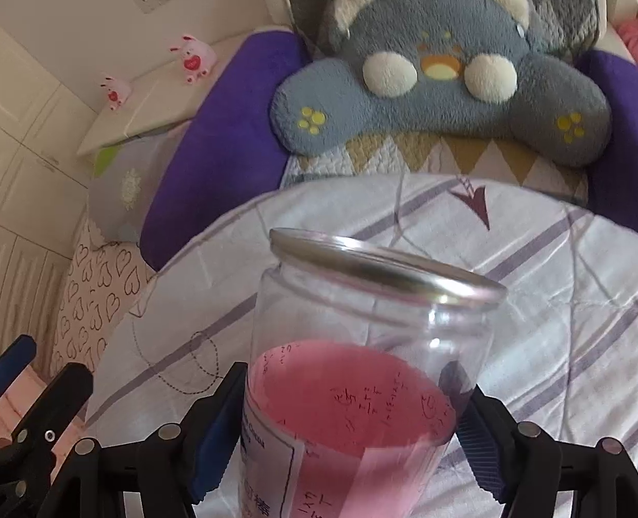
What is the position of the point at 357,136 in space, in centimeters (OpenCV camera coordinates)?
(7.6, -26.0, 63.4)

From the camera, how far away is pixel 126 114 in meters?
0.972

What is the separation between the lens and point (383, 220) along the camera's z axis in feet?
0.594

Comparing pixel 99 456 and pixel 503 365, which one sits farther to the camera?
pixel 503 365

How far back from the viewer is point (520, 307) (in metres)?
0.138

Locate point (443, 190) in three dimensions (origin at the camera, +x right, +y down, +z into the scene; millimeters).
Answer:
(73, -42, 177)

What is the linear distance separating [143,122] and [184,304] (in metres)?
0.962

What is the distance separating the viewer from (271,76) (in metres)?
0.562

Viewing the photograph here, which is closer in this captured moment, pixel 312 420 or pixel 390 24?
pixel 312 420

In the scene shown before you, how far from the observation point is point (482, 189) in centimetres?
17.1

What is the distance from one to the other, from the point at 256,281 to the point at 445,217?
0.118 meters

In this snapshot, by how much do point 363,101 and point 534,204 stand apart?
46.9 cm

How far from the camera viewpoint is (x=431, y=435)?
6.6cm

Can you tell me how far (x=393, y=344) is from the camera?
0.216 ft

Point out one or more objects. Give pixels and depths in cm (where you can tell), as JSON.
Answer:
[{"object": "striped white quilt", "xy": [584, 346], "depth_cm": 11.7}, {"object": "clear plastic cup", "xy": [352, 397]}, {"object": "grey cat cushion", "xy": [434, 68], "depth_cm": 45.5}]

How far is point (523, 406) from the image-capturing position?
12.0 cm

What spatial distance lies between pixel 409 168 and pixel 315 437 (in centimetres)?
58.2

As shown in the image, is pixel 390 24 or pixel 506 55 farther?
pixel 390 24
